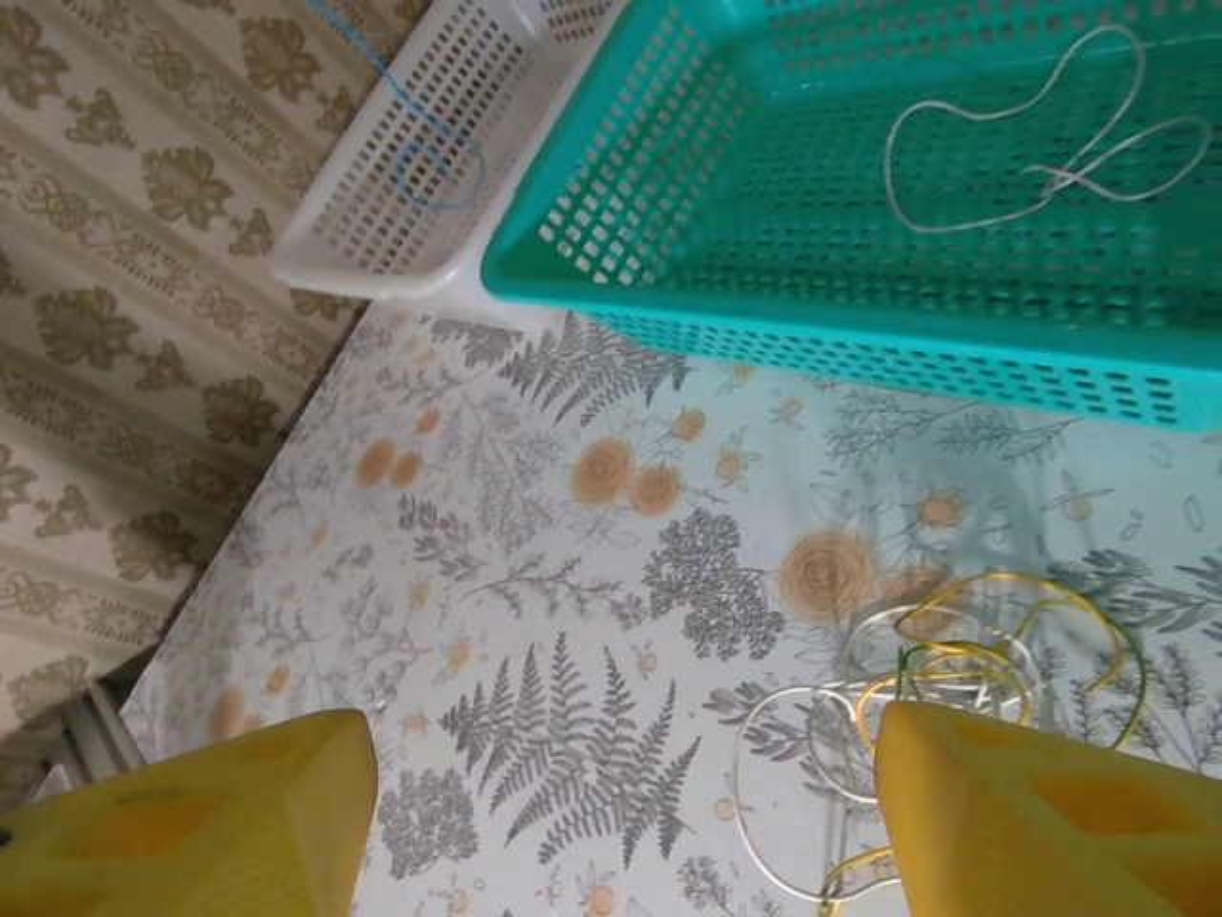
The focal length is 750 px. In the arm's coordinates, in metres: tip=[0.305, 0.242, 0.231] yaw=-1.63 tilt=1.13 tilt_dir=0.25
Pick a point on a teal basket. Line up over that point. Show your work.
Teal basket: pixel (701, 209)
Where the gripper would land: (981, 875)
Error right in the image ≈ -0.058 m
Error up in the image ≈ 0.360 m
Image right, in the arm's axes = (cos(yaw), sin(yaw)) = (cos(-1.63), sin(-1.63)) = (-0.059, -0.998)
Image up, in the arm's axes = (-sin(yaw), cos(yaw)) = (0.998, -0.059)
Move = error right * image right + error up * image up = -0.058 * (-0.059, -0.998) + 0.360 * (0.998, -0.059) = (0.363, 0.037) m
Goal = tip + move = (0.305, 0.242) + (0.363, 0.037) = (0.668, 0.279) m
Distance to move = sqrt(0.363^2 + 0.037^2) = 0.365 m
Lined up before moving (within 0.02 m)? 0.365 >= 0.02, so no
